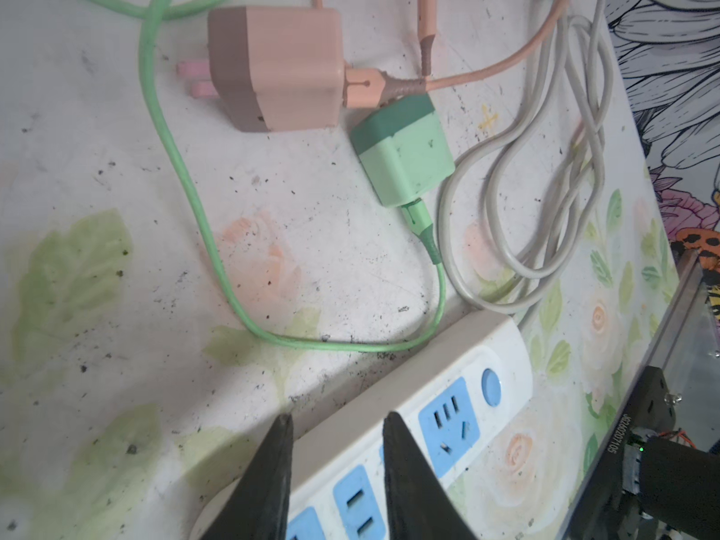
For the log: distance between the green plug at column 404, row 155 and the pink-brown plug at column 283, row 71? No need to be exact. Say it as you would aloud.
Seven centimetres.
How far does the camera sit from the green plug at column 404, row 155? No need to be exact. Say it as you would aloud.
Fifteen centimetres.
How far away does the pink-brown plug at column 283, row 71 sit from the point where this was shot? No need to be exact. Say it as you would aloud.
Ten centimetres.
